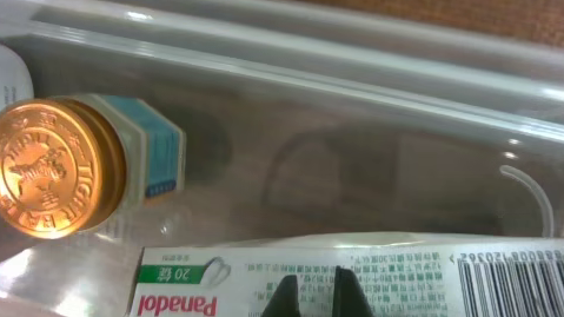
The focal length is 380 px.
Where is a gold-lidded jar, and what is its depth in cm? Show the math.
Position in the image: (52, 152)
Edge pixels: (33, 101), (73, 231)
Size in the image = sqrt((73 - 33)^2 + (231 - 101)^2) = 136 px
Real size: about 3.7 cm
Distance = focal length * real size / size in the image = 380 * 3.7 / 136 = 10.3 cm
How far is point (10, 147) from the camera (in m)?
0.10
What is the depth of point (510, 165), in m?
0.14
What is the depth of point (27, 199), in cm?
10.6
